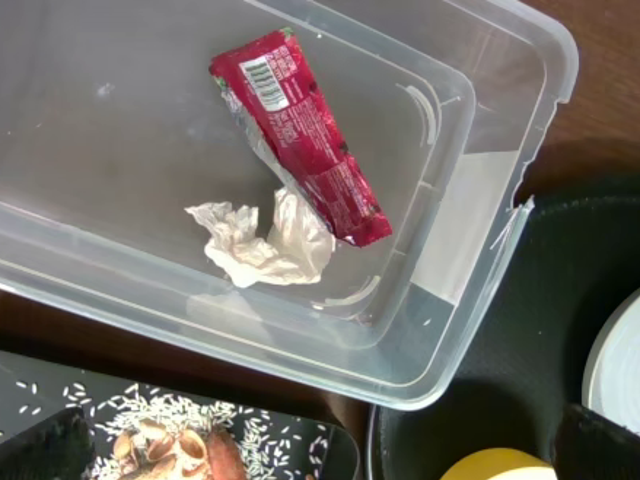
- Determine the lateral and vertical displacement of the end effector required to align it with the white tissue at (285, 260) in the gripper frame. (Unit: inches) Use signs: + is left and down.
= +0.9, +1.8
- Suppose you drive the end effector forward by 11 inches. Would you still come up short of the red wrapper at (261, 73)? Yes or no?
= no
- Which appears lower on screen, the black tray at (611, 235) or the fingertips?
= the fingertips
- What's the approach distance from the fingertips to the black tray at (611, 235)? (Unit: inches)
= 9.4
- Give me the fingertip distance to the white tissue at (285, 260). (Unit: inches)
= 7.2
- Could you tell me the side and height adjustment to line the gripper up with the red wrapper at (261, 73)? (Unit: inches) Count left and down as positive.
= +1.4, -2.0
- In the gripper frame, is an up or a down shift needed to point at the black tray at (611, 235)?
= down
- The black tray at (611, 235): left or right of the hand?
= right
